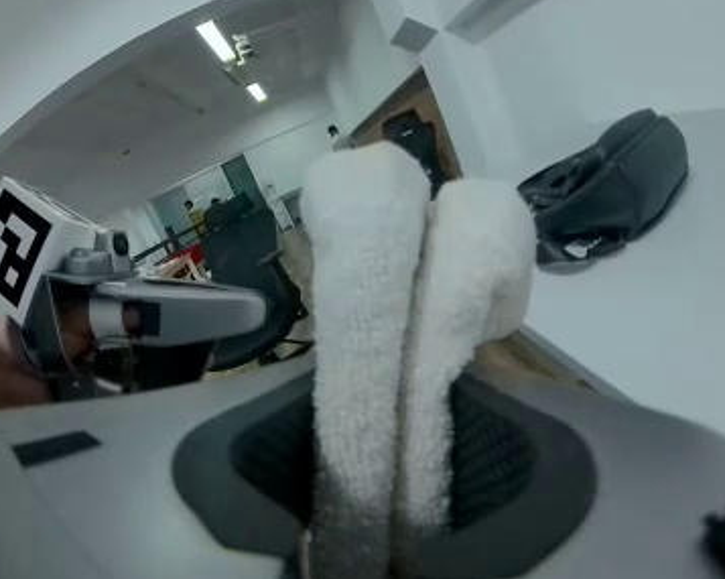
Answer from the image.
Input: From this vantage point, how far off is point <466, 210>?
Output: approximately 0.3 feet
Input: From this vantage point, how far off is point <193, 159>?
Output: approximately 15.9 feet
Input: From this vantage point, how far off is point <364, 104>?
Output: approximately 12.2 feet
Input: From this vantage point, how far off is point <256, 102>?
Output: approximately 15.2 feet
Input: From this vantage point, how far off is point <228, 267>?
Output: approximately 5.6 feet
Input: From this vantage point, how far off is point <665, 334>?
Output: approximately 0.7 feet
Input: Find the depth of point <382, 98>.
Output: approximately 9.7 feet
